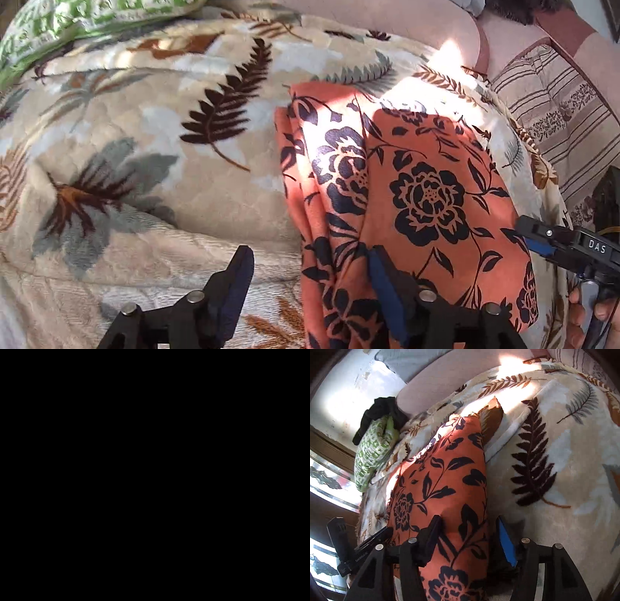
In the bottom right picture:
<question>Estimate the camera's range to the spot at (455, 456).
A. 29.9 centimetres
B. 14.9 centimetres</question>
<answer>B</answer>
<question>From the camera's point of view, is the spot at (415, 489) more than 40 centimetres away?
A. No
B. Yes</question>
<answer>A</answer>
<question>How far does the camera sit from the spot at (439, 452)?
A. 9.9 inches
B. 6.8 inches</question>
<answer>B</answer>
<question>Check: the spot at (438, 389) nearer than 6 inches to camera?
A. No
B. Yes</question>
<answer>A</answer>
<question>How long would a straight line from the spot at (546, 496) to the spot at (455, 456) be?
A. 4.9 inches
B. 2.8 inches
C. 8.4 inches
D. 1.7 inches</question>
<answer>A</answer>
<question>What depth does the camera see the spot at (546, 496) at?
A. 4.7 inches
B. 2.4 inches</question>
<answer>A</answer>
